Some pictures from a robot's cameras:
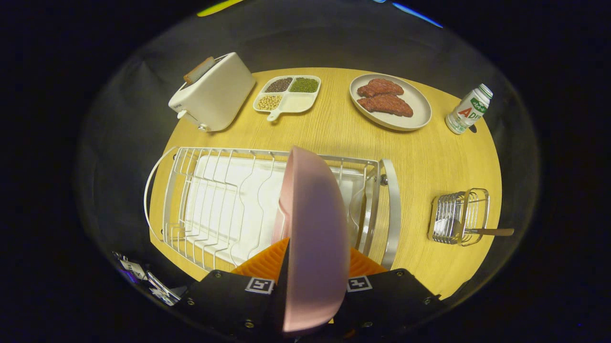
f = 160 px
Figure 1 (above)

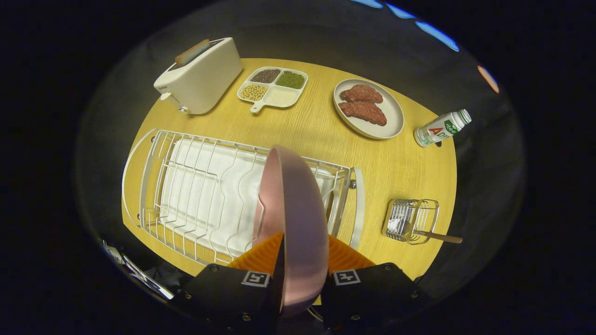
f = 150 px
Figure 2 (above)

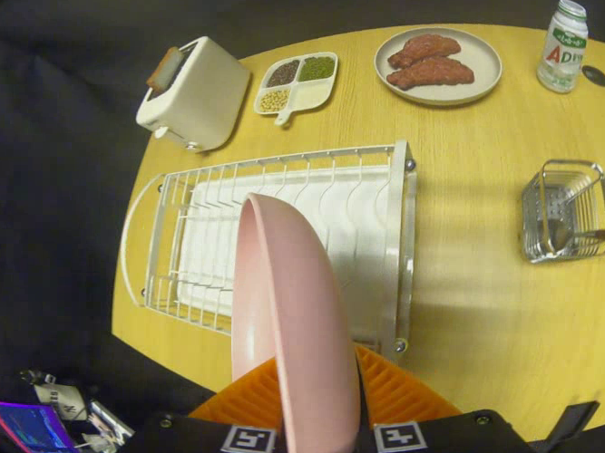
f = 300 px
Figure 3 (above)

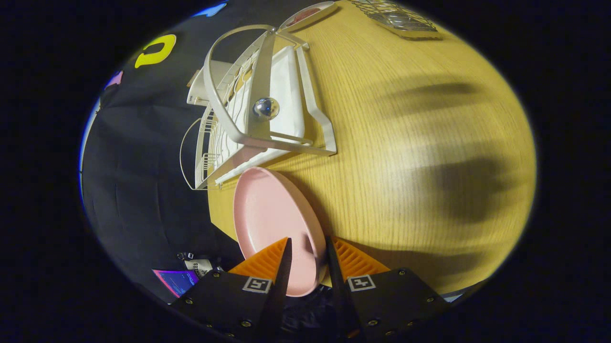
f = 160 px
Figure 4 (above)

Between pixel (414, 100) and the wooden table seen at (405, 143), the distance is 4.2 cm.
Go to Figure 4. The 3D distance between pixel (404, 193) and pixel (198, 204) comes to 107.6 cm.
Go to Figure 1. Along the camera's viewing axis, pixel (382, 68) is 32.9 cm out.
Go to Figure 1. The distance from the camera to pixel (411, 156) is 25.7 cm.
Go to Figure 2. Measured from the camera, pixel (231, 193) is 27.0 cm away.
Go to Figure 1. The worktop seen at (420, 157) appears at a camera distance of 25.3 cm.
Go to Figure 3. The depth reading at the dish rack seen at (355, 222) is 37.3 cm.
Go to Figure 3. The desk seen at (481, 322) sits 27.5 cm from the camera.
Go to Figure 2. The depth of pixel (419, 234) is 21.3 cm.
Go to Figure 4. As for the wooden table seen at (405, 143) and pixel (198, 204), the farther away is pixel (198, 204).
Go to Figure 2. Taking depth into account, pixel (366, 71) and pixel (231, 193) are 56.4 cm apart.
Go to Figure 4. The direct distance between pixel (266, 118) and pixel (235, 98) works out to 32.4 cm.
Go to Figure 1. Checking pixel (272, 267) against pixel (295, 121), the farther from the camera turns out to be pixel (295, 121).
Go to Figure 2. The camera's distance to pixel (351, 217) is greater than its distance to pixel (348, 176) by 6.8 cm.
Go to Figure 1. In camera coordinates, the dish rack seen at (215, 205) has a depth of 28.1 cm.
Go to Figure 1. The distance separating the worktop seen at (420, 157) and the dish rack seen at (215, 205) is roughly 43.6 cm.
